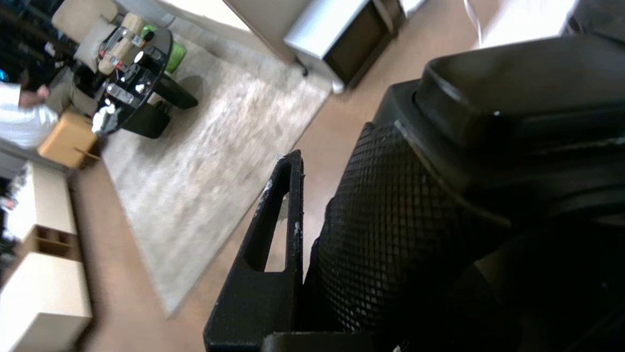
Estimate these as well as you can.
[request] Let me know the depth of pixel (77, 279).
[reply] I'd say 242 cm.
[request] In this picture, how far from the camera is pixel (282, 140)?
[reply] Around 202 cm.
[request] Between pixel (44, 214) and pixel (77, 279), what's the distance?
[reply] 81 cm or so.
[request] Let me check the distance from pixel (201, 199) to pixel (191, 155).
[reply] About 45 cm apart.
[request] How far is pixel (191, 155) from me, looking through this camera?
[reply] Roughly 254 cm.
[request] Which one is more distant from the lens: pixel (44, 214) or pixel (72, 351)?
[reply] My answer is pixel (44, 214).
